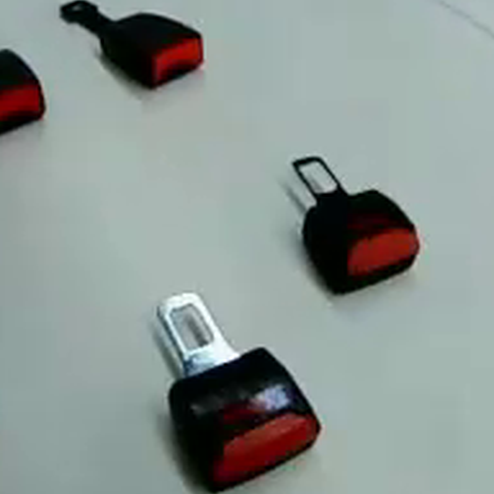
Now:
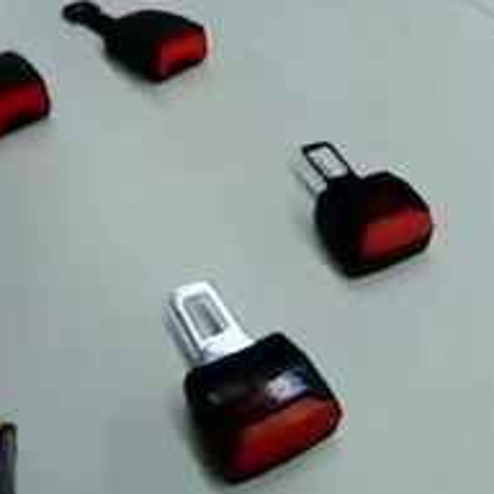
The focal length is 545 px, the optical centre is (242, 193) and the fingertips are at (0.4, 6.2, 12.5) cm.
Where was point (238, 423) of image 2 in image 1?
[220, 434]
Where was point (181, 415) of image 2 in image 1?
[164, 424]
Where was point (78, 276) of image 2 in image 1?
[68, 291]
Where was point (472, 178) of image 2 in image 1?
[460, 196]
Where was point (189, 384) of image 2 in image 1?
[173, 395]
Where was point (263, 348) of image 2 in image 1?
[247, 362]
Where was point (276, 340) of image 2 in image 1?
[260, 355]
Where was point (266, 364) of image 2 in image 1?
[249, 378]
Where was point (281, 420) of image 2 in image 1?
[262, 434]
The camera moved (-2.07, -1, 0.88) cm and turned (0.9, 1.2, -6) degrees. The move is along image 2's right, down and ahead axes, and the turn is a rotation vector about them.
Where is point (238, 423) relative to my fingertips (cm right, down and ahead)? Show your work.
Match in image 1: (220, 434)
Lens distortion: noticeable, but triangulation still works here
Corrected for the turn = (220, 434) rotated by (-0.9, -1.2, 6) degrees = (183, 440)
Disparity in x = 183 − 238 = -55 px
Pixels from centre = 183 − 242 = -59 px
Depth = (focal length × move right − pixels from centre × move ahead) / disparity = (545 × (-2.07) − (-59) × 0.88) / (-55) = (-1128.15 − (-51.92)) / (-55) = -1076.23 / (-55) = 19.6 cm
Right of the camera ≈ -0.2 cm
Down from the camera ≈ 8.8 cm
Offset = (right, down, depth) − fingertips = (-0.2, 8.8, 19.6) − (0.4, 6.2, 12.5) = (-0.6, 2.6, 7.1) cm
Between the fingers? no
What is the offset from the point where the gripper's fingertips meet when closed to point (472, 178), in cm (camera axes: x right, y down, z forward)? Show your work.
Match in image 1: (460, 196)
Lens distortion: too large to triangulate
Estimated depth ≈ 32.3 cm
Right of the camera ≈ 14.5 cm
Down from the camera ≈ -0.9 cm
Offset = (right, down, depth) − fingertips = (14.5, -0.9, 32.3) − (0.4, 6.2, 12.5) = (14.1, -7.1, 19.8) cm
Between the fingers? no
